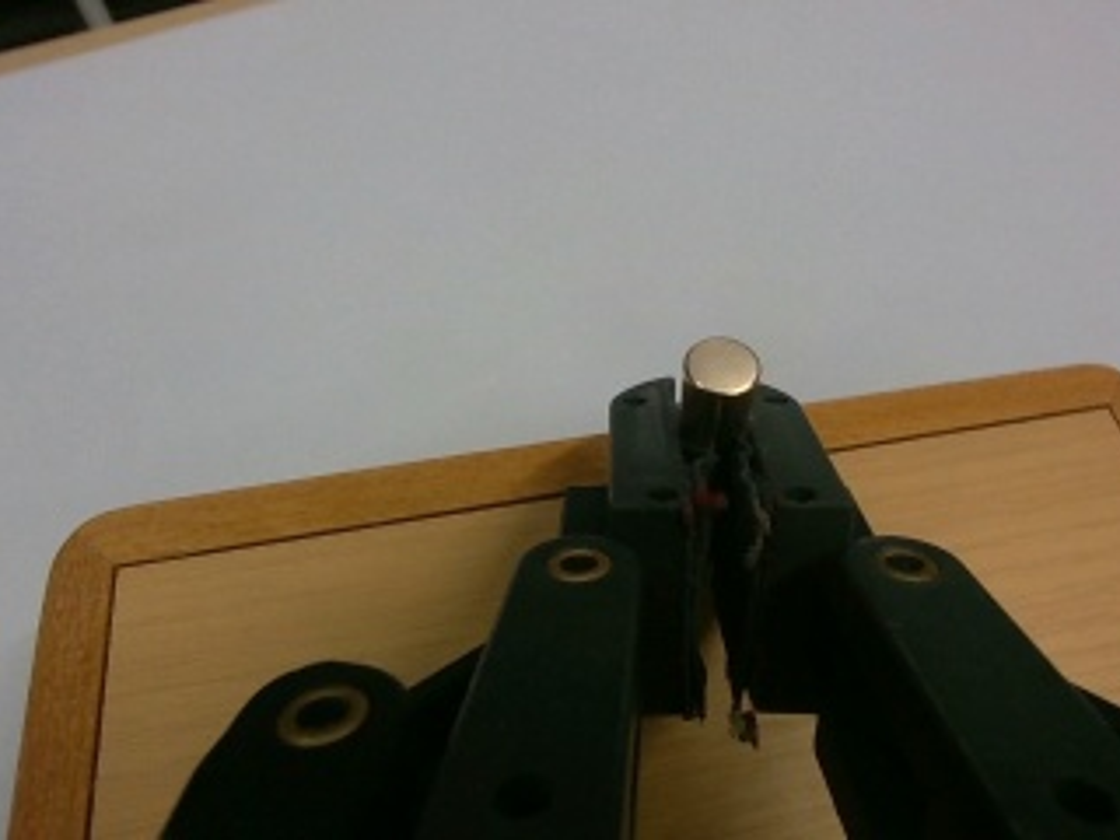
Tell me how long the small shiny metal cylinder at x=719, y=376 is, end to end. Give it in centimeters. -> 1.2
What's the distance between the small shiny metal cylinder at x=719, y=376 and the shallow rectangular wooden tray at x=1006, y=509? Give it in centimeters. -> 7.5
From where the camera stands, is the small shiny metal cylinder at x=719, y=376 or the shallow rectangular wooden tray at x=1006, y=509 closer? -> small shiny metal cylinder
